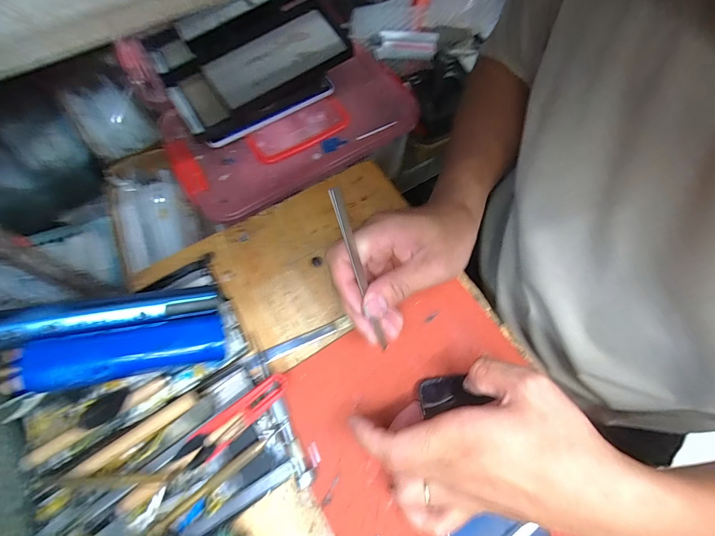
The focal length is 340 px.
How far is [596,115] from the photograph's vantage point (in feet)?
0.763

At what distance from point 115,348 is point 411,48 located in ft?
1.788

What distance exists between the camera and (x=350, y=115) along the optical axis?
45.1cm

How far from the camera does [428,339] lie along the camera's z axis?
0.305 meters

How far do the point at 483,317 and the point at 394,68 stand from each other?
0.464 m

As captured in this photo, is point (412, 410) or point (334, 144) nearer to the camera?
point (412, 410)

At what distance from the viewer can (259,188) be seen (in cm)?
41.9

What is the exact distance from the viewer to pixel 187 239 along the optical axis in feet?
1.512

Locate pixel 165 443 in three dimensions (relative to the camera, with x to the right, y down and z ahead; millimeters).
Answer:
(-147, 135, 262)

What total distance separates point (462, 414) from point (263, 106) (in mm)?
396

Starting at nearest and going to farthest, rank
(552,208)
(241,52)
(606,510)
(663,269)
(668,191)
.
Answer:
(606,510) → (668,191) → (663,269) → (552,208) → (241,52)

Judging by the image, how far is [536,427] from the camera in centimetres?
20.6

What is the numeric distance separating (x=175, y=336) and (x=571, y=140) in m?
0.336

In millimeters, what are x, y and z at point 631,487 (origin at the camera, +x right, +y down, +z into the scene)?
(151, 121, 188)

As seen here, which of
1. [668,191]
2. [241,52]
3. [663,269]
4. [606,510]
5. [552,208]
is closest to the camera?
[606,510]

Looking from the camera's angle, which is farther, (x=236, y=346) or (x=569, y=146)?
(x=236, y=346)

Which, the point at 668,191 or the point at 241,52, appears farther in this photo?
the point at 241,52

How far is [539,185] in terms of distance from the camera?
0.288m

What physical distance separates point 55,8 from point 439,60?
504 millimetres

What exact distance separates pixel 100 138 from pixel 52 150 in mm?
66

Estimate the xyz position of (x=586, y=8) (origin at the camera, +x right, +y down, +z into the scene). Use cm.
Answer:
(14.7, -16.6, 21.9)

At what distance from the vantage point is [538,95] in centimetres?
27.6

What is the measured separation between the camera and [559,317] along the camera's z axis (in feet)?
1.071
